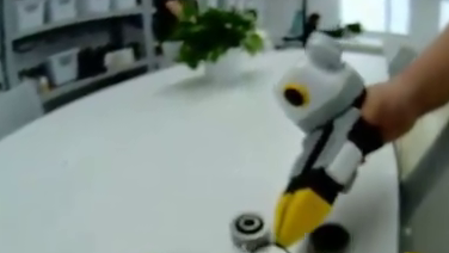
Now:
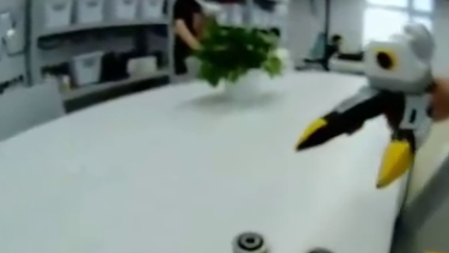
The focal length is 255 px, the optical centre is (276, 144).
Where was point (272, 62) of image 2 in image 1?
[253, 39]
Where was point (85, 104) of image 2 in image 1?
[65, 101]
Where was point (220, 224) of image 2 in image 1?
[214, 209]
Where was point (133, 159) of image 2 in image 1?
[115, 150]
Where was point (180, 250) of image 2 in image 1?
[174, 241]
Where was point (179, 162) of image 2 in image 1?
[164, 148]
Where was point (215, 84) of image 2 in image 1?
[195, 66]
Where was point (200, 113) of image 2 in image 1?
[181, 98]
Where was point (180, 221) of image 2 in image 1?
[171, 210]
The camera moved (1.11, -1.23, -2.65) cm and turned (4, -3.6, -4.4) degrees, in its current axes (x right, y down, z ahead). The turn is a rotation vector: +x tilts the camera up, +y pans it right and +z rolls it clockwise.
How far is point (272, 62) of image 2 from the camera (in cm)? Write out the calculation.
Same point in image 1: (253, 39)
Lens distortion: too large to triangulate
Estimated depth ≈ 89.0 cm
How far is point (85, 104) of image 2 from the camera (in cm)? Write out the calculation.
Same point in image 1: (65, 101)
Lens distortion: too large to triangulate
Estimated depth ≈ 201.7 cm
